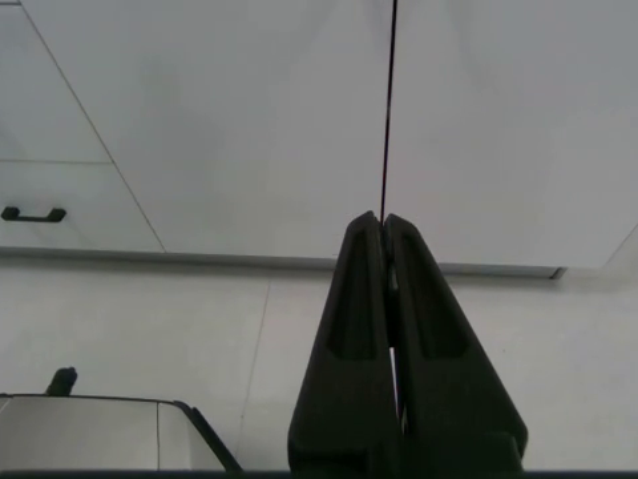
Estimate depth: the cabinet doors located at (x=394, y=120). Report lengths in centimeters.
50.5 cm

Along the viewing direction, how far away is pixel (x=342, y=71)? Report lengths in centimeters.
46.5 cm

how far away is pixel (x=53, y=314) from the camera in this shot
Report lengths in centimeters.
82.4 cm

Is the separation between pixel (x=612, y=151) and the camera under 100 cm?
Yes

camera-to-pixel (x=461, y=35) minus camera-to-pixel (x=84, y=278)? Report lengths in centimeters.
-44.9 cm

